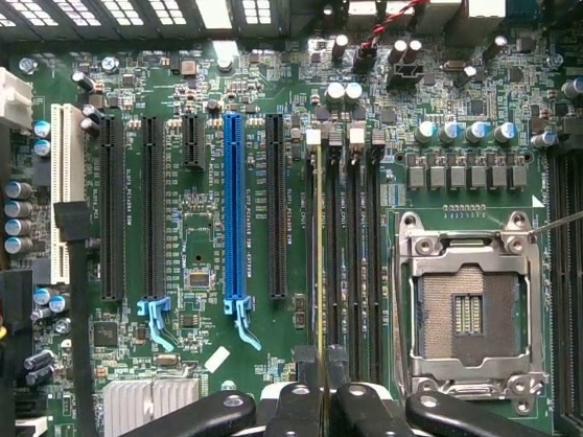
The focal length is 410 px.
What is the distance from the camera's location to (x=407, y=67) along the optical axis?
205mm

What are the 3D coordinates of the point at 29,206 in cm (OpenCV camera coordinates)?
(-13.4, -0.6, 21.1)

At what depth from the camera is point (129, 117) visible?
21.5 centimetres

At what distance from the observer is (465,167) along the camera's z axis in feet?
0.688

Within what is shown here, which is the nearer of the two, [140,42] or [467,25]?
[467,25]

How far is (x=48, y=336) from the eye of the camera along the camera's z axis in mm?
209

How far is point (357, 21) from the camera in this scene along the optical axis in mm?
208

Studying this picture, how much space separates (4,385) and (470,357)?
219 millimetres

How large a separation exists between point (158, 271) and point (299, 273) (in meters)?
0.071

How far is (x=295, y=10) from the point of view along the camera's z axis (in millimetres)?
213

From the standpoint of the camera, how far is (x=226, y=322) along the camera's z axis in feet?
0.685

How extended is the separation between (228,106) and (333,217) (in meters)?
0.080

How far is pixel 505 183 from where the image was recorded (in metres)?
0.207

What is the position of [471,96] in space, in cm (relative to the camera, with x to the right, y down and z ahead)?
(9.5, -6.4, 21.5)

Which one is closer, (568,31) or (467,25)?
(467,25)

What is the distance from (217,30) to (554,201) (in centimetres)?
19.4

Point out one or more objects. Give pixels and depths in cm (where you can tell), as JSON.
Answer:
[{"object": "empty processor socket", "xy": [471, 312], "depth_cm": 20.6}, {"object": "motherboard", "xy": [193, 215], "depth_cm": 21.2}, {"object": "ram", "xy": [321, 258]}]
